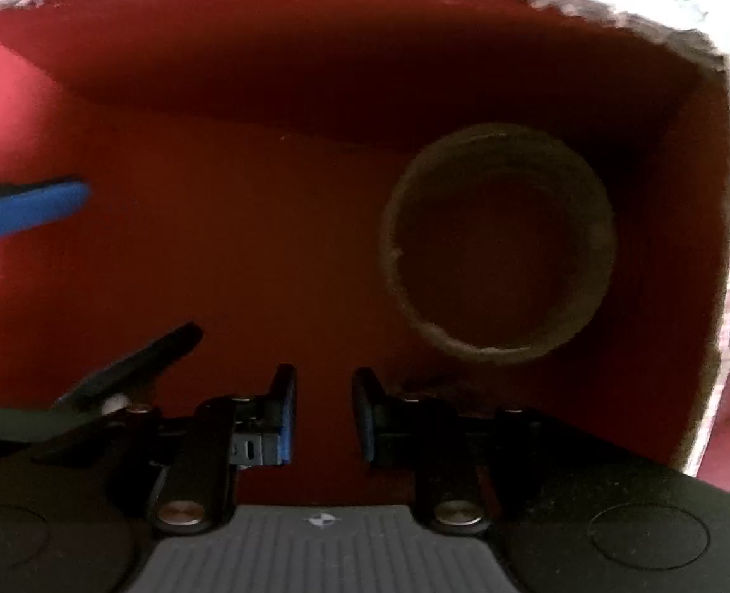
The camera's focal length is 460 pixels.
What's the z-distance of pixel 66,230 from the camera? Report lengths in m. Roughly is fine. 0.23 meters
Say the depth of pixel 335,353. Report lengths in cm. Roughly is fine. 20 centimeters
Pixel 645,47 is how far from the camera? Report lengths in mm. 72 millimeters
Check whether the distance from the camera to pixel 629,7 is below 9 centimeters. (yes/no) no
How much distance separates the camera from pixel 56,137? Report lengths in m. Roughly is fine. 0.21 meters
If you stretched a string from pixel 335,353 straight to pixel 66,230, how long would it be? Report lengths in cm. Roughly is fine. 17 centimeters
